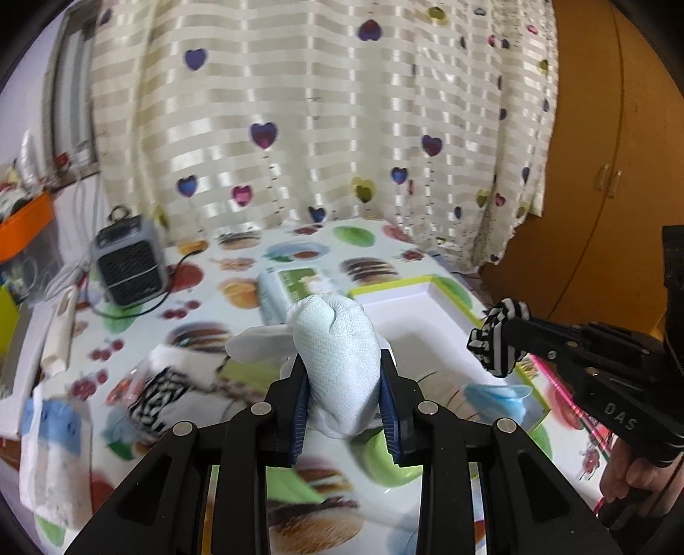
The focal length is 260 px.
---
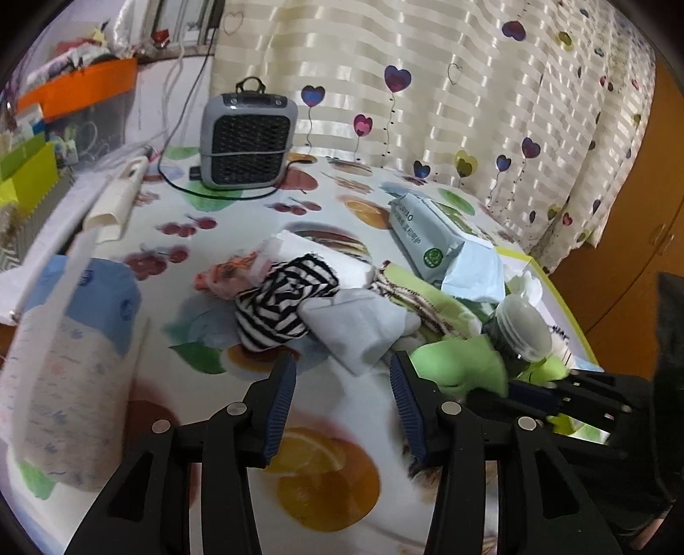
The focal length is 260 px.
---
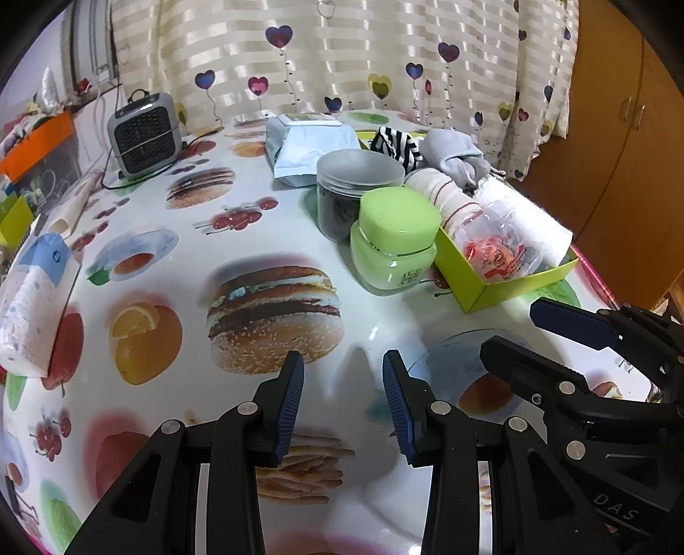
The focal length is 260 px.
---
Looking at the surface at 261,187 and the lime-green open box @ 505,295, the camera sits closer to the lime-green open box @ 505,295.
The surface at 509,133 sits 69.7 centimeters from the camera.
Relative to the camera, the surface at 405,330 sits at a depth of 17.1 centimeters.
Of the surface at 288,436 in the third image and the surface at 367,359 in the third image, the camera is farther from the surface at 367,359 in the third image.
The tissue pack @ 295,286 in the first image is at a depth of 30.6 centimeters.
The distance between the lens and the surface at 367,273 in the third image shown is 17.4 centimeters.
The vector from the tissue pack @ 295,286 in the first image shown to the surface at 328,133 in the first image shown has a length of 40.8 centimeters.
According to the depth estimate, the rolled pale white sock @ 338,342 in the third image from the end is 9.9 centimeters from the camera.
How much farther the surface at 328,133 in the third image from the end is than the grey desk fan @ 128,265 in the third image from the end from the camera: 23.0 centimeters.
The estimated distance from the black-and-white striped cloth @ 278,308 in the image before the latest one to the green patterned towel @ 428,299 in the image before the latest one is 12.1 centimeters.
